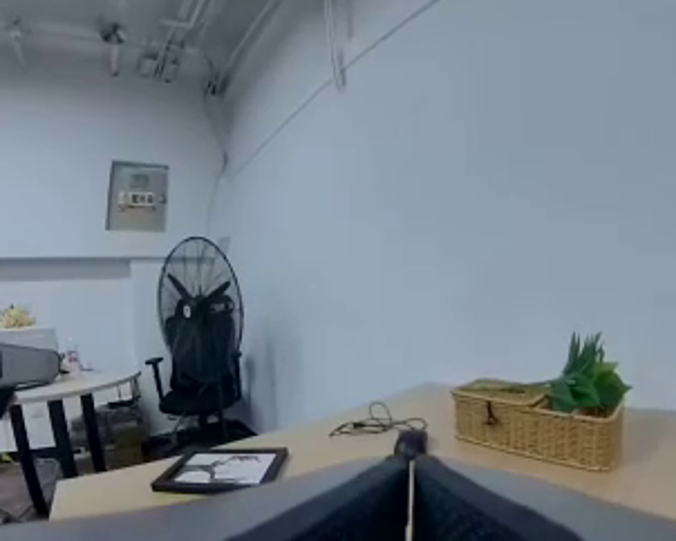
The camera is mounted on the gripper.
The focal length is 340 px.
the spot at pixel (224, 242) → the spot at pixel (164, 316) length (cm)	97
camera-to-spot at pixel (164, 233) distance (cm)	266
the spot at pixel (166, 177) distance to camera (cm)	268
